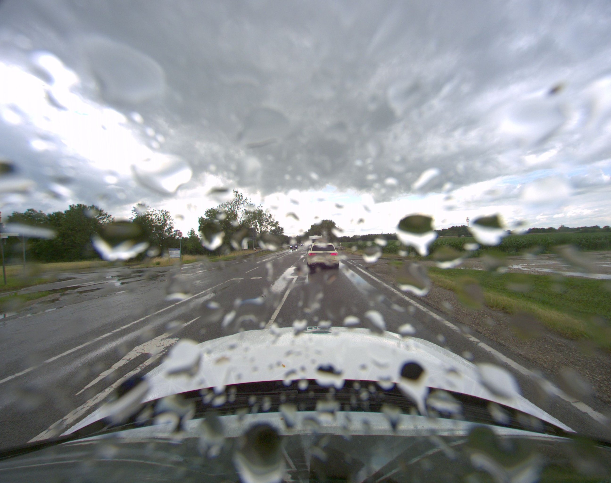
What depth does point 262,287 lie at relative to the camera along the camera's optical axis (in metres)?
7.75

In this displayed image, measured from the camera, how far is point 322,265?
12.4 m

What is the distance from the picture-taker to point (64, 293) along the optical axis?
931 cm

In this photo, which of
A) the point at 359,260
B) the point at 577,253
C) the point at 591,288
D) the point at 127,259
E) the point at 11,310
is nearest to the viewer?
the point at 11,310

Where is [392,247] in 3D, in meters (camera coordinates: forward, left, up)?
(30.13, -10.96, -0.98)

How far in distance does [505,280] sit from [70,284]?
67.9ft

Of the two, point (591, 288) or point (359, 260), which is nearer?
point (591, 288)

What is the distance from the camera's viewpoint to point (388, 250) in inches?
1298

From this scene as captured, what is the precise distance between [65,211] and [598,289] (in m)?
68.5

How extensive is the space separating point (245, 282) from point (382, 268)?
756 cm

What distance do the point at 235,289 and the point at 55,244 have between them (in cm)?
5515

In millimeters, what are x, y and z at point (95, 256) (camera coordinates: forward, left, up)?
(46277, 43332, -3156)

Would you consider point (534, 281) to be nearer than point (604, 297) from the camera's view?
No

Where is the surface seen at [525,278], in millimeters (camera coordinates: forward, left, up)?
(10115, -9539, -1679)

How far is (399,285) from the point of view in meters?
7.98

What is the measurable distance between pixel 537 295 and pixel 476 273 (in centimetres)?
451

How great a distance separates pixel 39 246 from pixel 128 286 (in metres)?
51.1

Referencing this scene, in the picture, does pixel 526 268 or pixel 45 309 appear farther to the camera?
pixel 526 268

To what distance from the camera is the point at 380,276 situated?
32.8 ft

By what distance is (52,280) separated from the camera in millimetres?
14048

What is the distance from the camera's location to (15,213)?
139ft

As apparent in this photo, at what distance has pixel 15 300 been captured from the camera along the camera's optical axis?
762cm

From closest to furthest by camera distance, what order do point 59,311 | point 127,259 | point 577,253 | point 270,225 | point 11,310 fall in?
point 59,311 → point 11,310 → point 577,253 → point 127,259 → point 270,225
